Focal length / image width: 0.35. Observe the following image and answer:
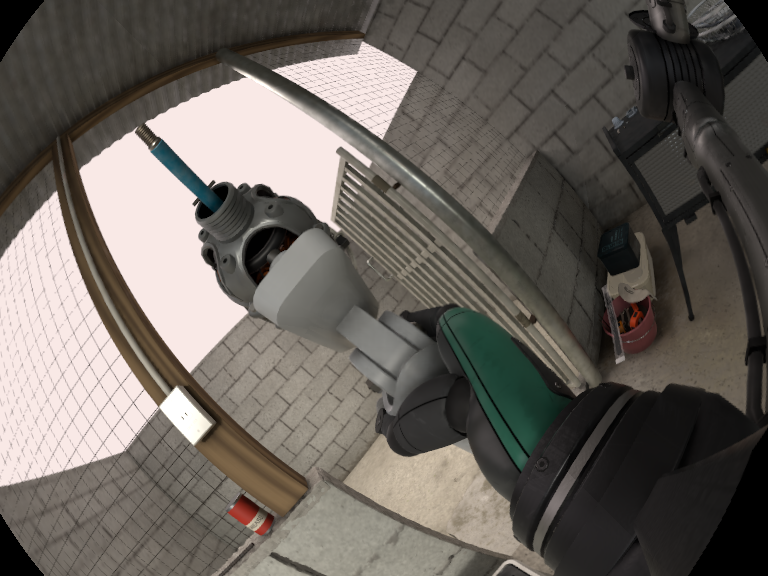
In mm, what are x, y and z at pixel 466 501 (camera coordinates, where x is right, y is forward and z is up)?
(435, 1054, -1126)

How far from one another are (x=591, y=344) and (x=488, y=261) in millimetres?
706

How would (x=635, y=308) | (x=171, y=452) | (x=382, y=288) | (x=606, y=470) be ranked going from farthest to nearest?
1. (x=382, y=288)
2. (x=171, y=452)
3. (x=635, y=308)
4. (x=606, y=470)

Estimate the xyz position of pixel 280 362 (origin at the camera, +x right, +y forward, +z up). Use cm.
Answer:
(-115.3, 276.1, -83.0)

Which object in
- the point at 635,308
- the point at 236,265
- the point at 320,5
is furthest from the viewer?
the point at 320,5

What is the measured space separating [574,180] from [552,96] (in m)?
0.626

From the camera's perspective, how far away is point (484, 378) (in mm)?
84

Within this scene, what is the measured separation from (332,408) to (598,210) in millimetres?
3187

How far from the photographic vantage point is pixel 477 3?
0.958 metres

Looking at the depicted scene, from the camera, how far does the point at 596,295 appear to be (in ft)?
3.703

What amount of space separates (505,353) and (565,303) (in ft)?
3.786

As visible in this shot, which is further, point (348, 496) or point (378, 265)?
point (378, 265)

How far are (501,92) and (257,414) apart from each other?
365.0 cm

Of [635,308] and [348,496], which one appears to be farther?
[635,308]

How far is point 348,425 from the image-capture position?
2.767 m

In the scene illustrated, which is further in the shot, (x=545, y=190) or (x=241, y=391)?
(x=241, y=391)

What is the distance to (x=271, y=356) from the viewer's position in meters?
2.749

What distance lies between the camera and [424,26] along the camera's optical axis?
1271 millimetres

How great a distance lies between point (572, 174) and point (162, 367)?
2.335m

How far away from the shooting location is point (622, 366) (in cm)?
79.5

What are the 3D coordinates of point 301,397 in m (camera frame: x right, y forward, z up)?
(-0.913, 2.706, -1.211)

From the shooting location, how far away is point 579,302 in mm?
1033

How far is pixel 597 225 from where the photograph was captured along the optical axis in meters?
1.515
